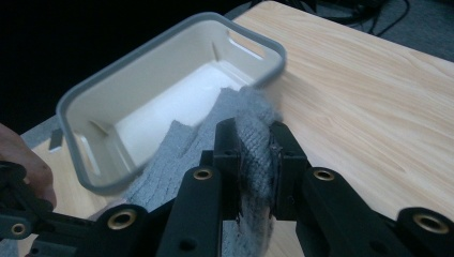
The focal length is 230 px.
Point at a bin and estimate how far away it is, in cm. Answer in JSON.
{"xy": [96, 91], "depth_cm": 33.9}
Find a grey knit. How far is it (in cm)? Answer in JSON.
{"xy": [252, 139], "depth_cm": 8.9}
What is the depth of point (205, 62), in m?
0.424
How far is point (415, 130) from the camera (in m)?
0.275
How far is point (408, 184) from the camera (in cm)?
24.3
